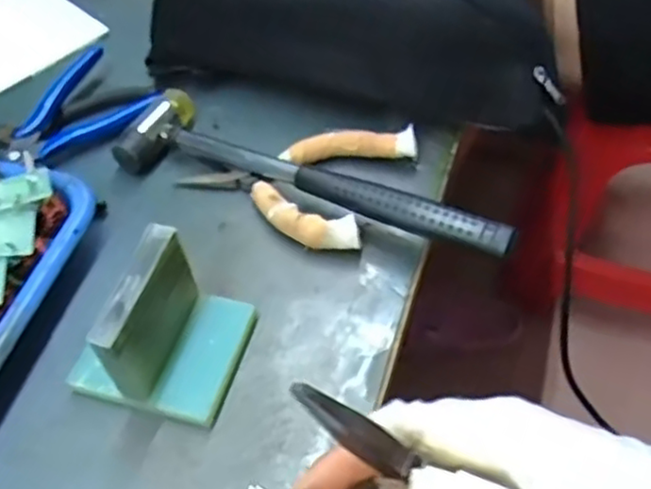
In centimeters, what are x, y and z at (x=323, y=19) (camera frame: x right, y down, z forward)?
(-0.1, -14.1, 42.6)

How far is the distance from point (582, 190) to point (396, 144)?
672mm

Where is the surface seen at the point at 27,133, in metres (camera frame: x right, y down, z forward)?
(-0.194, -0.073, 0.451)

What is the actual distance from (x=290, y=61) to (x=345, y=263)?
15.1 centimetres

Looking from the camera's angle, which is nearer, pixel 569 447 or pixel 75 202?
pixel 569 447

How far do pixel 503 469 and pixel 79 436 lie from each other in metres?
0.205

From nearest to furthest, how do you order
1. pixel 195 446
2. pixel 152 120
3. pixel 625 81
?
pixel 195 446 < pixel 152 120 < pixel 625 81

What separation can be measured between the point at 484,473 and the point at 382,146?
23.5cm

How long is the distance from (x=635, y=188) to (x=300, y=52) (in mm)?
1166

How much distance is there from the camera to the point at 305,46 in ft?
1.450

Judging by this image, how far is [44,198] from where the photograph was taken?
38.1 cm

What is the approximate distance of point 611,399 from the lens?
127.3 cm

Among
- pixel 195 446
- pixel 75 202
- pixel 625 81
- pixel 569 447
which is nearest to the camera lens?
pixel 569 447

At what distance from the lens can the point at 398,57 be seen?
42.3cm

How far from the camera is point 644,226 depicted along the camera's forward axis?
1.444 meters

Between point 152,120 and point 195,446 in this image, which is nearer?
point 195,446

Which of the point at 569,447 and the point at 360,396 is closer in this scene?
the point at 569,447

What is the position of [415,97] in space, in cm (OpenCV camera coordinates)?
(5.8, -9.4, 43.6)

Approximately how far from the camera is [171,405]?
0.326 meters

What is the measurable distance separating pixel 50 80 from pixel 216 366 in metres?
0.270

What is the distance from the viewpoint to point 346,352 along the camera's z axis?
0.351m

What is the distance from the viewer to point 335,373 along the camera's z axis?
1.131ft

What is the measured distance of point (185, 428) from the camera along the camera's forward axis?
0.335 metres
